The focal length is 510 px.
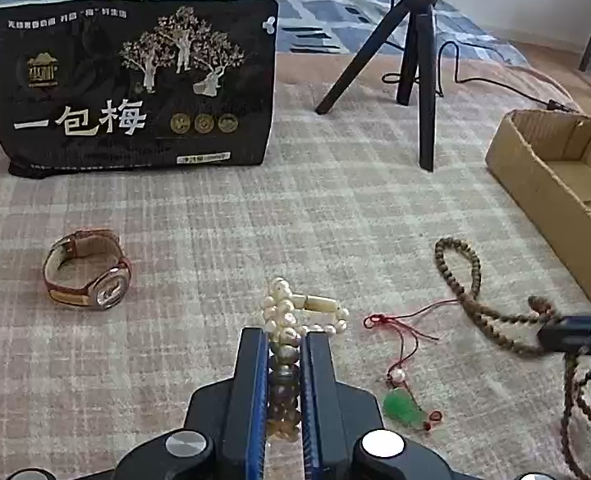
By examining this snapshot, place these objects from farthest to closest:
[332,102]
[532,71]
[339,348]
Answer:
[532,71]
[332,102]
[339,348]

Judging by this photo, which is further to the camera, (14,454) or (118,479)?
(14,454)

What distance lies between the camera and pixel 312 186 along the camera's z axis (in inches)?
17.22

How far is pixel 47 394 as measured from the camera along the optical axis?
0.26 metres

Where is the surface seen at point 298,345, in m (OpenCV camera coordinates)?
(0.001, 0.026, 0.123)

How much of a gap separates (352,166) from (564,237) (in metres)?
0.21

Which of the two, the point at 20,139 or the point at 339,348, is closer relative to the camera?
the point at 339,348

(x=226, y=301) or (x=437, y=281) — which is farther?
(x=437, y=281)

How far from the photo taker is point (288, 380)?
0.386ft

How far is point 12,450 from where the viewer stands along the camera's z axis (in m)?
0.23

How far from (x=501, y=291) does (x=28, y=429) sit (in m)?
0.34

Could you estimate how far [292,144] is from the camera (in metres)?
0.48

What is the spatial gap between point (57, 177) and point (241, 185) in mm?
161

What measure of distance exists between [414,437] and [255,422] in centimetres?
22.1

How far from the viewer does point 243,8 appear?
36.0 cm

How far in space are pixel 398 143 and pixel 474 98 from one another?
202 mm

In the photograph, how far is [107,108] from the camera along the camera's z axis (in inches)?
15.10

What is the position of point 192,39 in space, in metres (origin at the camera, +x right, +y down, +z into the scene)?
(-0.080, -0.156, 0.367)

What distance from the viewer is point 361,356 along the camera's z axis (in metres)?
0.32

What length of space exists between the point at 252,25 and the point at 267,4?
0.02m

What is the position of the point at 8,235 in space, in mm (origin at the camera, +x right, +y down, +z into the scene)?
(-217, -1, 340)

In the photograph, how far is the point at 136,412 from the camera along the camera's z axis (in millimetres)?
265

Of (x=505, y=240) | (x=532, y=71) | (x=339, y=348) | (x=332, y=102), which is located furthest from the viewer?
(x=532, y=71)
